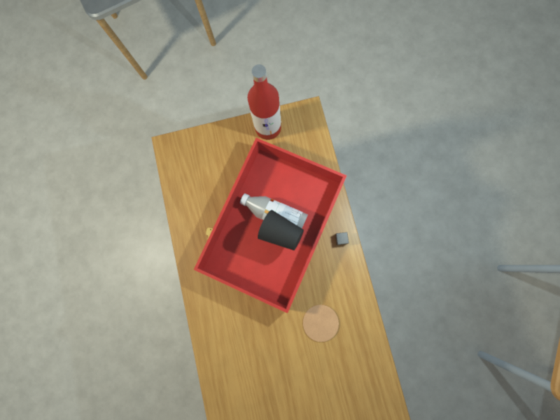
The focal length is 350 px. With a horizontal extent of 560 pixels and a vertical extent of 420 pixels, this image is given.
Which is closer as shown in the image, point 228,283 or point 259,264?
point 228,283

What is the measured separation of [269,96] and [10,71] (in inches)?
67.56

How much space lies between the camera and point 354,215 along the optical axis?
1.621 meters

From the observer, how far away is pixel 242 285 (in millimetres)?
956

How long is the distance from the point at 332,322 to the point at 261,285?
0.209 m

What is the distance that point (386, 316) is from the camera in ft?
5.081

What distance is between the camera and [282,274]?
0.957m

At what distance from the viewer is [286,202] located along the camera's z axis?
0.987 meters

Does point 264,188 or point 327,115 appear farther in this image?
point 327,115

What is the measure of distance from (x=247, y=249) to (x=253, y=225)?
6.7cm

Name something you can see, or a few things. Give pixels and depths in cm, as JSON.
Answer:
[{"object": "block", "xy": [341, 238], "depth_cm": 94.0}, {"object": "cup", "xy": [280, 231], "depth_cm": 84.7}, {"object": "bottle", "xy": [268, 204], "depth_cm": 92.6}]

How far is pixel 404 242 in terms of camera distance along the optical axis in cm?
159.6

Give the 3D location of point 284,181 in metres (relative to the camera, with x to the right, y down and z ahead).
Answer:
(0.013, -0.080, 0.996)

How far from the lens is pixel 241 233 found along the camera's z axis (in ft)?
3.207

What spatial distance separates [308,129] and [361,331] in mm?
572

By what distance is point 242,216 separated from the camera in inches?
38.76

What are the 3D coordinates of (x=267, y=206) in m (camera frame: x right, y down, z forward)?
(-0.032, -0.008, 0.924)

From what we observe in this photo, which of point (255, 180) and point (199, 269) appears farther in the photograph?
point (255, 180)
